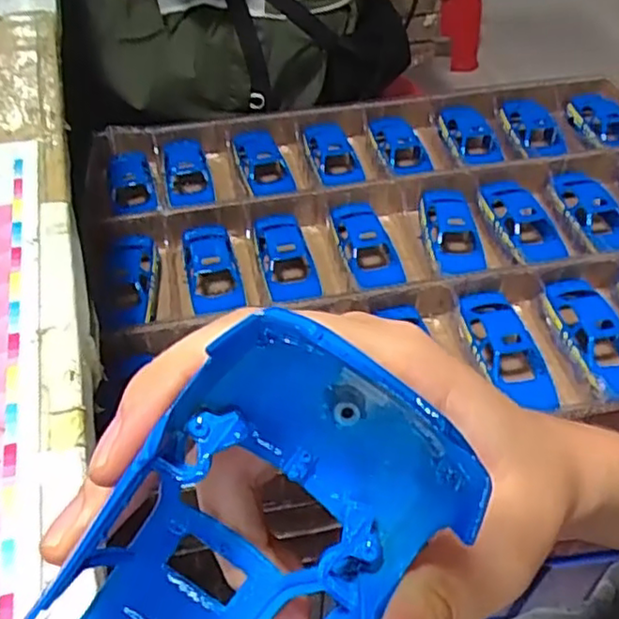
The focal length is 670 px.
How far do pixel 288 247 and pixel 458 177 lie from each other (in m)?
0.20

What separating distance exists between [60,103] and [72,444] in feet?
0.84

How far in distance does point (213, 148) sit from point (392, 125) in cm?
20.8

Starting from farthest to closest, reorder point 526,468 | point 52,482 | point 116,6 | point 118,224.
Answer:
1. point 116,6
2. point 118,224
3. point 52,482
4. point 526,468

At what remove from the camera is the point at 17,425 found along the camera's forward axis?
267 mm

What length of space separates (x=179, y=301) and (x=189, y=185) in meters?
0.18

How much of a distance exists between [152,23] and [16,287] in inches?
24.56

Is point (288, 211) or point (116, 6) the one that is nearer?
point (288, 211)

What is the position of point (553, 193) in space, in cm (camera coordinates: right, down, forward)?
(25.5, -12.1, 69.5)

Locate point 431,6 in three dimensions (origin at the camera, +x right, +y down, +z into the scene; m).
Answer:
(0.228, -0.566, 1.240)

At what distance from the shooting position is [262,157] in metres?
0.72

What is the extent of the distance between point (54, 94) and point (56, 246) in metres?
0.14

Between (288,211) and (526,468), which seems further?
(288,211)

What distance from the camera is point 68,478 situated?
254mm

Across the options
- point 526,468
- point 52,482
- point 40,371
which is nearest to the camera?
point 526,468

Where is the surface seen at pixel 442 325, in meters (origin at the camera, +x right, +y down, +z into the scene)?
(0.121, 0.015, 0.606)

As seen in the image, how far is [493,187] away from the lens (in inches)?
27.29

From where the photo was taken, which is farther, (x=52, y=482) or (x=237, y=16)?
(x=237, y=16)

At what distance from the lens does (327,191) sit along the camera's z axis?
0.67 meters

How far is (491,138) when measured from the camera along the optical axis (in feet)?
2.50

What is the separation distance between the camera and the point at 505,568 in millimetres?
140

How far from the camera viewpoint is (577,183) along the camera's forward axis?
69.7 centimetres

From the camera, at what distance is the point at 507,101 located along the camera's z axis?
2.585ft
